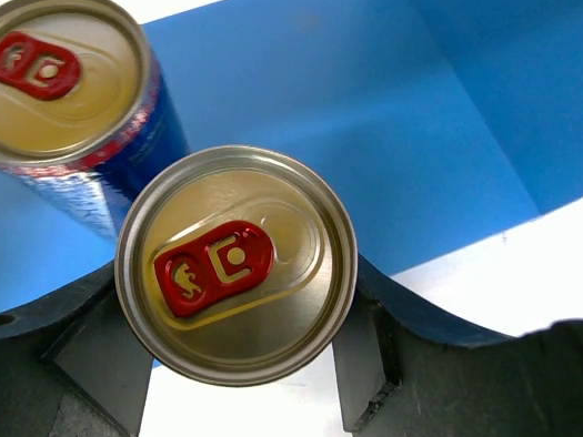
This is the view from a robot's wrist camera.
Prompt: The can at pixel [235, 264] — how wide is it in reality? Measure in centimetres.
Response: 5.3 centimetres

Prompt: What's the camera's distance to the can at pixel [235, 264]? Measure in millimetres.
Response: 96 millimetres

